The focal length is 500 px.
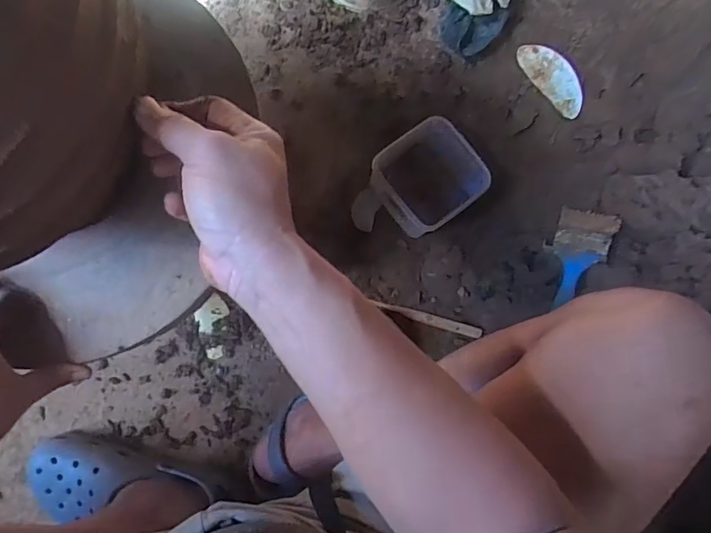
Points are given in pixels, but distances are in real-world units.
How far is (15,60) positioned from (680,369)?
44.7cm

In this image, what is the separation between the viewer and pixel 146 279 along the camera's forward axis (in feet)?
1.496

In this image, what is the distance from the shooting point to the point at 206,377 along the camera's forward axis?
70.3cm

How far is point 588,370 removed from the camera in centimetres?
39.2

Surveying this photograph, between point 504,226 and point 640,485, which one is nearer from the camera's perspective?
point 640,485

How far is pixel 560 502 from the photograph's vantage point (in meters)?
0.305

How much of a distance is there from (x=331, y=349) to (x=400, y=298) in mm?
460

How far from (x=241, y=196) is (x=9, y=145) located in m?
0.113

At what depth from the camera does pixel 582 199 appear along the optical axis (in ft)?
2.446

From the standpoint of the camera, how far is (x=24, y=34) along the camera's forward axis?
22.0 centimetres

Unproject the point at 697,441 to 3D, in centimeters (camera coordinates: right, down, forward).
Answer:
(25.4, 13.0, 38.1)

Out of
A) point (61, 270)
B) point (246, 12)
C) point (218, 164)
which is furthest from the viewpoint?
point (246, 12)

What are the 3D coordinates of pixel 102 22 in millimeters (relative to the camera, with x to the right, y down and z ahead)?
(-134, -129, 258)

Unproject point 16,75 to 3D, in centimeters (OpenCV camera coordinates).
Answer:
(-15.5, -8.7, 22.1)

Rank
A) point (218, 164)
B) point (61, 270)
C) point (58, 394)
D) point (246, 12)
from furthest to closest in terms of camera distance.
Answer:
point (246, 12), point (58, 394), point (61, 270), point (218, 164)

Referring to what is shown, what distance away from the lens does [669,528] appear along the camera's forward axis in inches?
31.86

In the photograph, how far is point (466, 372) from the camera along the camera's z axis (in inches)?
18.08

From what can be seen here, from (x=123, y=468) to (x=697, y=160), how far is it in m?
0.906

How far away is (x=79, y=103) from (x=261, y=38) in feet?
1.892

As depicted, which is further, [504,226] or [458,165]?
[504,226]

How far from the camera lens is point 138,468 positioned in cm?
61.8

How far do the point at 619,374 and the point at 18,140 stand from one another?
0.413 m

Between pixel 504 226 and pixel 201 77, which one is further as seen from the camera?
pixel 504 226
